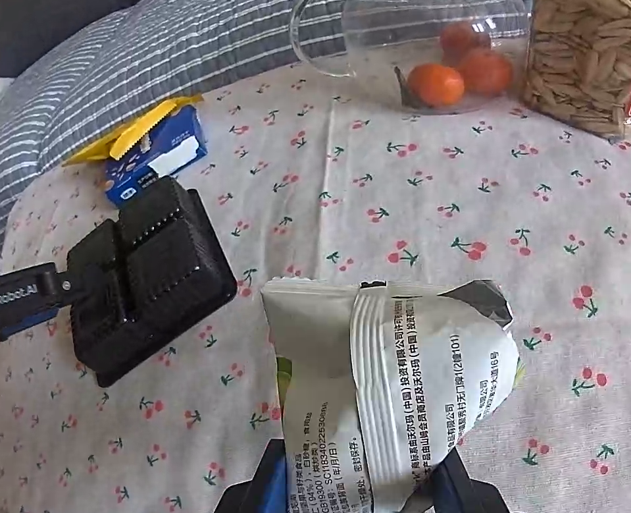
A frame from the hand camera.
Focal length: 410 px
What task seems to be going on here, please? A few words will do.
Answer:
Picking up a snack packet
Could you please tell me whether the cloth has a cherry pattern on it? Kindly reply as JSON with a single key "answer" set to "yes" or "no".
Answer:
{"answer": "yes"}
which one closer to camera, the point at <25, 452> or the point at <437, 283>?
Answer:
The point at <437, 283>
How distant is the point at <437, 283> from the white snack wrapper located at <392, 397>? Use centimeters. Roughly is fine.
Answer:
11 cm
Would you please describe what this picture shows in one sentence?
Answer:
A gripper holds a white packet with printed Chinese text over a cherry-patterned cloth, with another black gripper, a yellow and blue package, a clear pitcher lying on its side with orange fruits in it, and a container of brown seed-like pieces nearby.
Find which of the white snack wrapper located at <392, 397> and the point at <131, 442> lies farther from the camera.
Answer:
The point at <131, 442>
